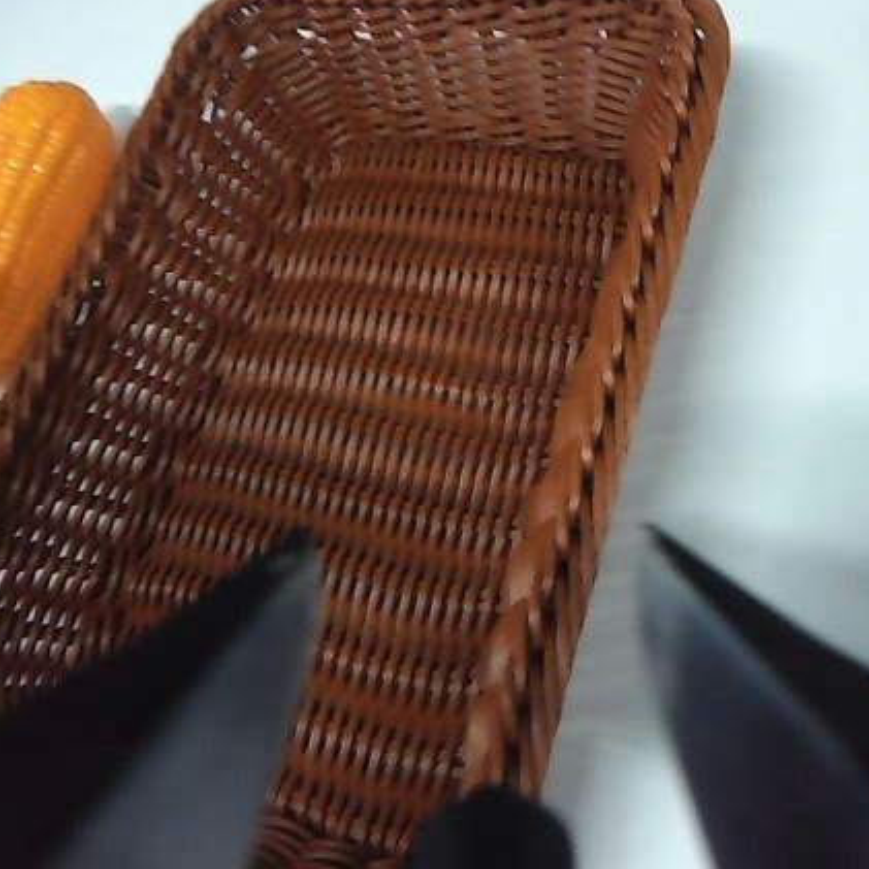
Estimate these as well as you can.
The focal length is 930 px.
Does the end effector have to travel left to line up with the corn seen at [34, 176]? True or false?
true
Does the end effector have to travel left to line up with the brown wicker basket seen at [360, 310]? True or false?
true
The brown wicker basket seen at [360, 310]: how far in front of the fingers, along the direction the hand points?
approx. 8.0 in
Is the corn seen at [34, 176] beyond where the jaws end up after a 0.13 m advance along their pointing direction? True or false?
true
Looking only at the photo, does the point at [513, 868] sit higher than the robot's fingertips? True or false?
false
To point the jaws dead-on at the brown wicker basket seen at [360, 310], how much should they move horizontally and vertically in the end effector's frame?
left: 1.7 in; down: 1.1 in
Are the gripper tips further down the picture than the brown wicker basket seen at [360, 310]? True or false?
true
